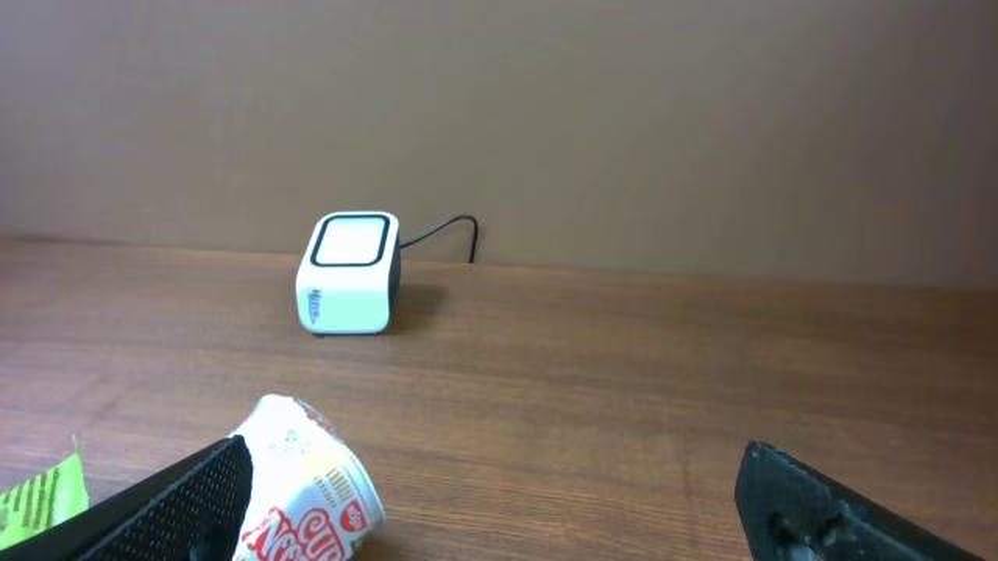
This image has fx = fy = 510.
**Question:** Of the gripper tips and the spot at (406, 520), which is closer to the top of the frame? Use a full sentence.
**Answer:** The gripper tips are nearer the top of the frame than the spot at (406, 520).

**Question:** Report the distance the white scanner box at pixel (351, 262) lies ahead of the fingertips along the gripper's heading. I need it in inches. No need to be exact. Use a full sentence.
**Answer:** Along the gripper's pointing direction, the white scanner box at pixel (351, 262) lies ahead of the fingertips by 15 inches.

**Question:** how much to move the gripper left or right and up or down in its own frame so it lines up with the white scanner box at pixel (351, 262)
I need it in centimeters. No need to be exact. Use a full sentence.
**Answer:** The alignment correction needed for the white scanner box at pixel (351, 262) in the gripper frame is 14 centimeters left and 12 centimeters down.

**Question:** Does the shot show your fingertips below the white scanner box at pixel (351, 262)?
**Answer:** Yes.

